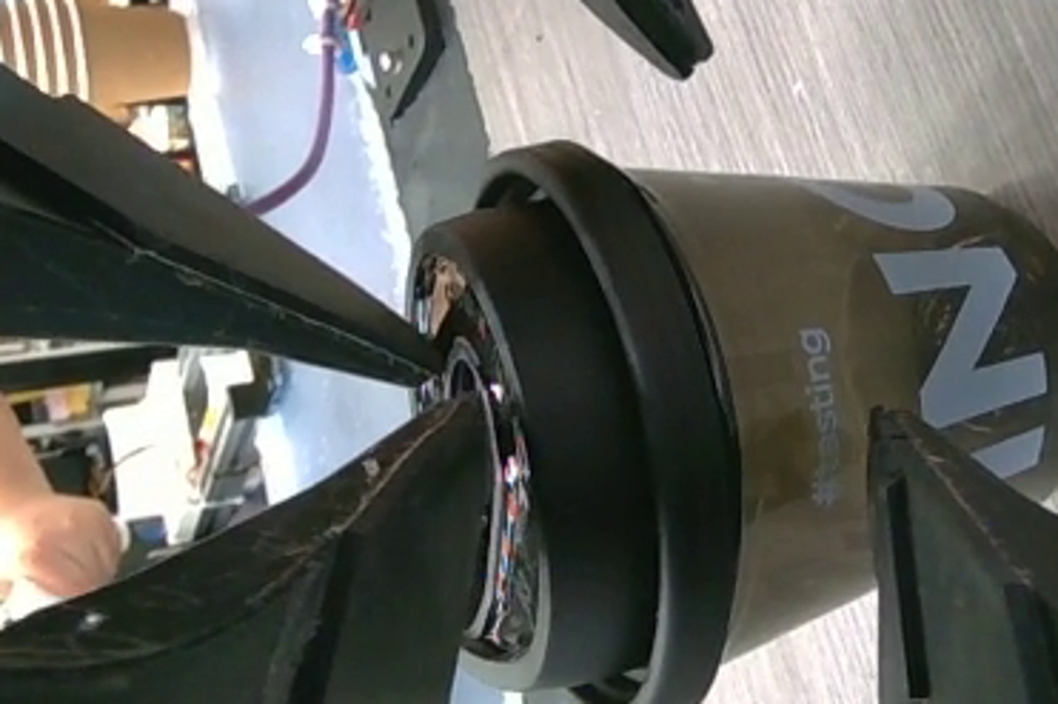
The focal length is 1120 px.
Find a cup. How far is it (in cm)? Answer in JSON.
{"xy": [680, 340], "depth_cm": 14.1}
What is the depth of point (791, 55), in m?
0.266
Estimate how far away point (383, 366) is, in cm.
16.0
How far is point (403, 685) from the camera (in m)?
0.110
